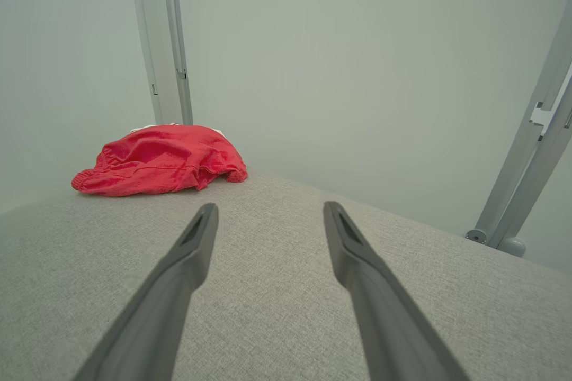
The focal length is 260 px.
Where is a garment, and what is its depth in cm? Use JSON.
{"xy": [161, 158], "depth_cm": 41.7}
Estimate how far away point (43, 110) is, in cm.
68.5
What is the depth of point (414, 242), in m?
0.31
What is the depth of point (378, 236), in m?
0.31
